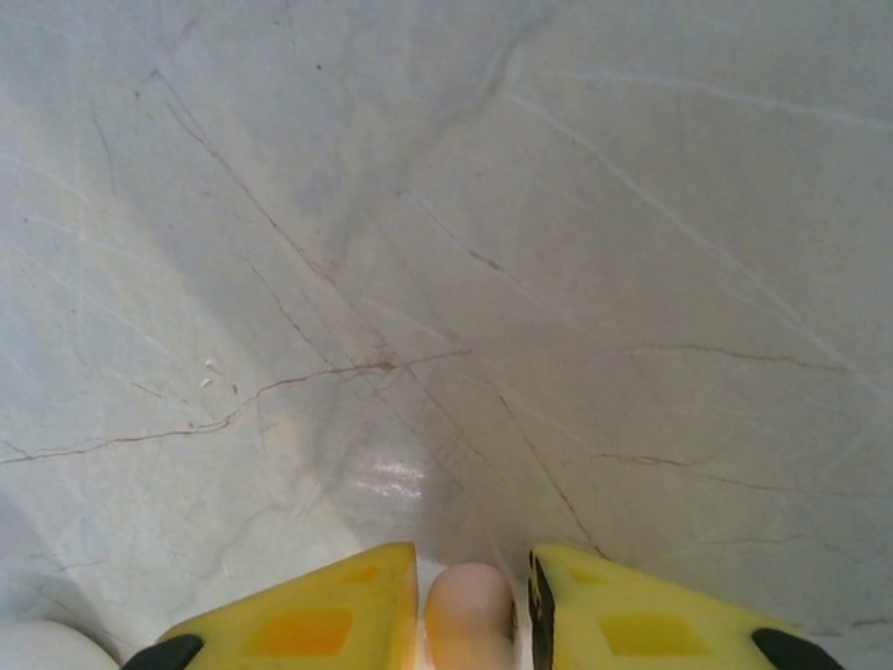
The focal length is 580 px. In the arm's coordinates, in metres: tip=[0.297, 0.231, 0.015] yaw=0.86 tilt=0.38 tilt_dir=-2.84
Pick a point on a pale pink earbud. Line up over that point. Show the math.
Pale pink earbud: pixel (471, 630)
Spot straight below the gripper: (473, 573)
Error right in the picture: about 0.002 m
Error up in the picture: about -0.005 m
Picture right, in the arm's axes = (cos(yaw), sin(yaw)) = (cos(0.86), sin(0.86)) = (0.652, 0.758)
Picture up, in the arm's axes = (-sin(yaw), cos(yaw)) = (-0.758, 0.652)
Move = error right * picture right + error up * picture up = 0.002 * (0.652, 0.758) + (-0.005) * (-0.758, 0.652) = (0.005, -0.002) m
New position = tip + move = (0.297, 0.231) + (0.005, -0.002) = (0.302, 0.229) m
Length of the move = sqrt(0.005^2 + (-0.002)^2) = 0.005 m
Lined up before moving (within 0.02 m)? 0.005 < 0.02, so yes
